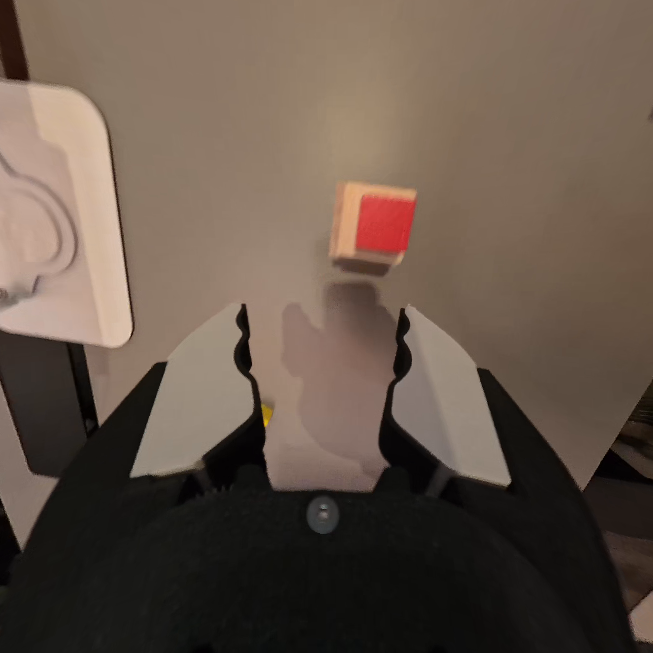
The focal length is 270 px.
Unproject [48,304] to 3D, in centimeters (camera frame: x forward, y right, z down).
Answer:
(28.3, -28.7, -2.3)

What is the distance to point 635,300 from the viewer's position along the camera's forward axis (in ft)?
0.785

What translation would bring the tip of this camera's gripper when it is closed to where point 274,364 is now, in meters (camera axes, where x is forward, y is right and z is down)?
(0.148, -0.054, 0.051)

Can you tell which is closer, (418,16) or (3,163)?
(418,16)

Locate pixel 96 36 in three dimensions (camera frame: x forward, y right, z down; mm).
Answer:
(206, -173, -218)

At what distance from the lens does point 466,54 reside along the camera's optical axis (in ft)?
0.635

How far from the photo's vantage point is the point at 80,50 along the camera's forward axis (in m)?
0.210

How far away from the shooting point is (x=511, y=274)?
0.241 meters

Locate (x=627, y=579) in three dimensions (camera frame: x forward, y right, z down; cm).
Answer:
(142.5, 156.6, 131.3)

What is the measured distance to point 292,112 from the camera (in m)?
0.213

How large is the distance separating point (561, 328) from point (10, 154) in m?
0.512

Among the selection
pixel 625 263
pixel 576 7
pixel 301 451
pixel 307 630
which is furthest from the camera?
pixel 301 451

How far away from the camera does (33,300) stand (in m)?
0.283

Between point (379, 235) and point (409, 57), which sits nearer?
point (379, 235)

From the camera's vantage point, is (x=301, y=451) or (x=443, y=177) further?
(x=301, y=451)

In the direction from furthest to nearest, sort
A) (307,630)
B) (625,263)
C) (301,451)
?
(301,451)
(625,263)
(307,630)

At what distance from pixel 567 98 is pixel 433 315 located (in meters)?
0.180

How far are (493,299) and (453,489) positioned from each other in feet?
0.769

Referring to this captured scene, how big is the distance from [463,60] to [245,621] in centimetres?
29.8

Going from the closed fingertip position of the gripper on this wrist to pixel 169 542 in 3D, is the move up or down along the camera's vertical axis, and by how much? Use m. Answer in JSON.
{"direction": "down", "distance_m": 0.046}

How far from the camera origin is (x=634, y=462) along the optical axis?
37.4 centimetres

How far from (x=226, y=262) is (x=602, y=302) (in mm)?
342

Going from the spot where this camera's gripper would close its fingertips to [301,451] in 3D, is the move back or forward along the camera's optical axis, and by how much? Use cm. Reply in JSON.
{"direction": "forward", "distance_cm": 18.5}

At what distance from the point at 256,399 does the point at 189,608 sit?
0.137ft

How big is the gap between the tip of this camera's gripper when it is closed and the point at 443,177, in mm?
164

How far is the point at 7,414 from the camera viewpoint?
1.135 ft

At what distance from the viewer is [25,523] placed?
1.381ft
